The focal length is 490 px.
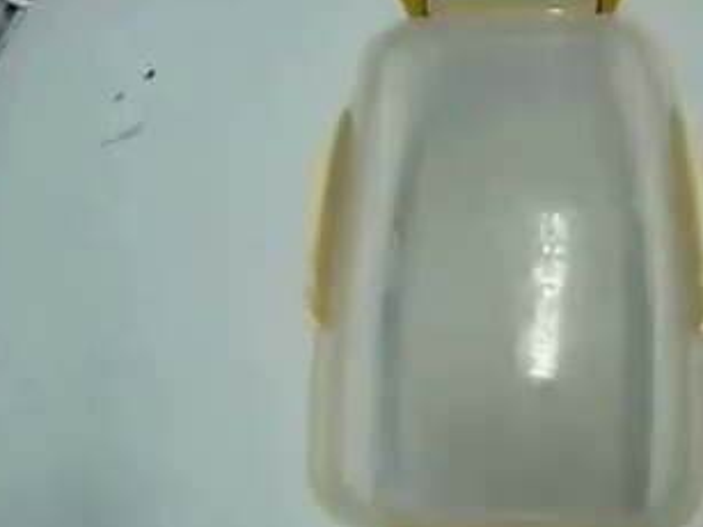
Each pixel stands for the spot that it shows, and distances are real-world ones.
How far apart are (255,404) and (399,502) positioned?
8.3cm

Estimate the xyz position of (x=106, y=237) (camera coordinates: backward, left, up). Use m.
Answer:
(-0.307, 0.173, 0.023)

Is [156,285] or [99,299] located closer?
[156,285]

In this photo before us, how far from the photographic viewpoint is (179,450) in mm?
234

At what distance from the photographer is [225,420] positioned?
8.97 inches

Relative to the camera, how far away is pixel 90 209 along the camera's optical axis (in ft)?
1.07

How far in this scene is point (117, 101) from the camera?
0.36m

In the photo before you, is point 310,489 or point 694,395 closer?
point 694,395

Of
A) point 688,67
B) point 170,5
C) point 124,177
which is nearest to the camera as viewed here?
point 688,67

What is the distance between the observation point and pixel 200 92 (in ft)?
1.03

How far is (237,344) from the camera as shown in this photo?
237mm

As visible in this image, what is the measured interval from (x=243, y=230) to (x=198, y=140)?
3.31 inches

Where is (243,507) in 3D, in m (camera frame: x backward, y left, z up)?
(-0.211, 0.059, -0.112)

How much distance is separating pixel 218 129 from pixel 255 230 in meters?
0.08

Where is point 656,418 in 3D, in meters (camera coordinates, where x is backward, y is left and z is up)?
(-0.155, -0.116, -0.060)

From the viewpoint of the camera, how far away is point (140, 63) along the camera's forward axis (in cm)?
37.0

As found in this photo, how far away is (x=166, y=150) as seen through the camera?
1.011 ft

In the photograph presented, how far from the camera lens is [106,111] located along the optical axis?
365 millimetres

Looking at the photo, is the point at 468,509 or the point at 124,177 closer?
the point at 468,509

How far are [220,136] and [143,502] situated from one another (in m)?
0.21

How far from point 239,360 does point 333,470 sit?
72mm

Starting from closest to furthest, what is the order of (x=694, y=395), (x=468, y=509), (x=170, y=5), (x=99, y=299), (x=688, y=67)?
(x=468, y=509)
(x=694, y=395)
(x=688, y=67)
(x=99, y=299)
(x=170, y=5)

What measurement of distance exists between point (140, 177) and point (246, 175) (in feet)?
0.32
